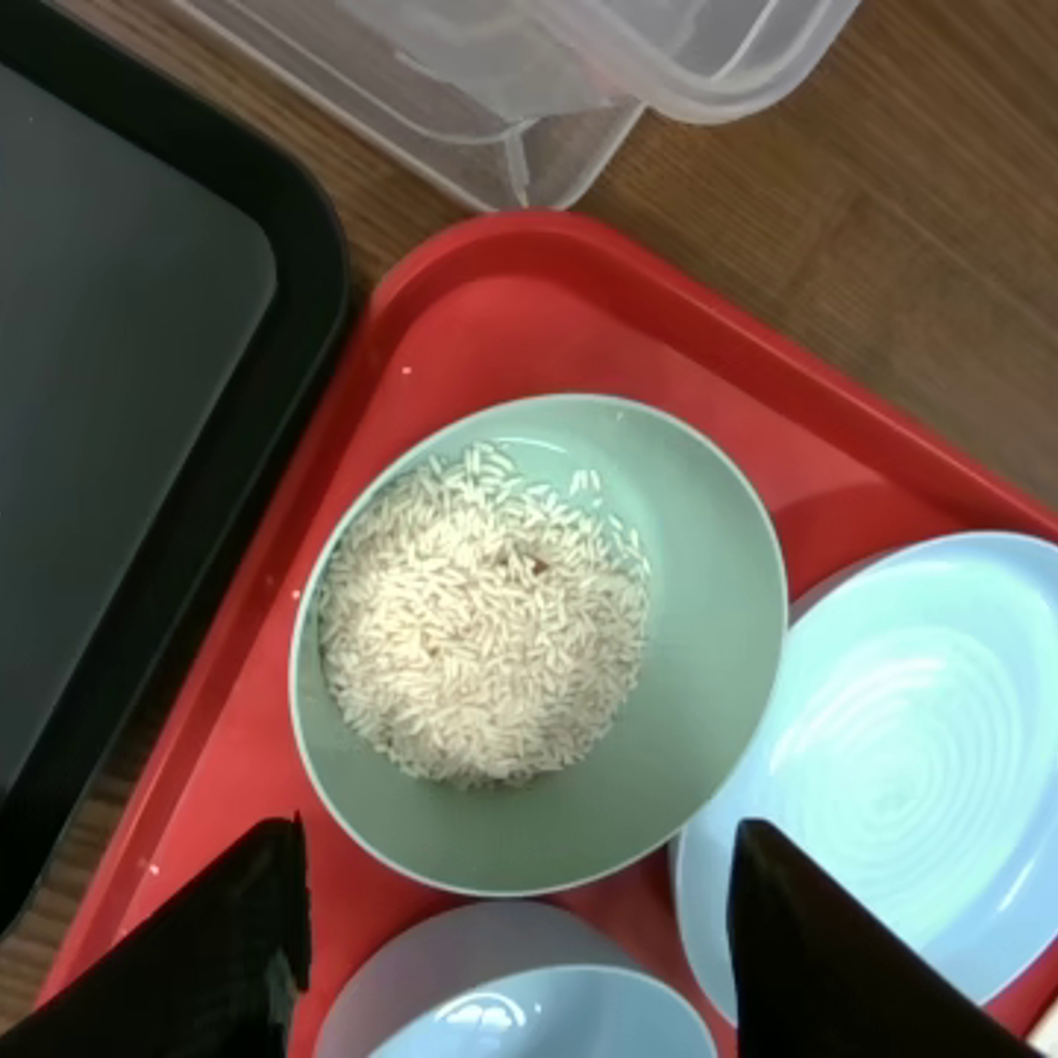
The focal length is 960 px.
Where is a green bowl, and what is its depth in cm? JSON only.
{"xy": [533, 839], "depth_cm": 24.4}
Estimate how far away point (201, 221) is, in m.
0.21
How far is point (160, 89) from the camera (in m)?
0.17
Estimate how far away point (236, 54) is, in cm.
20.4
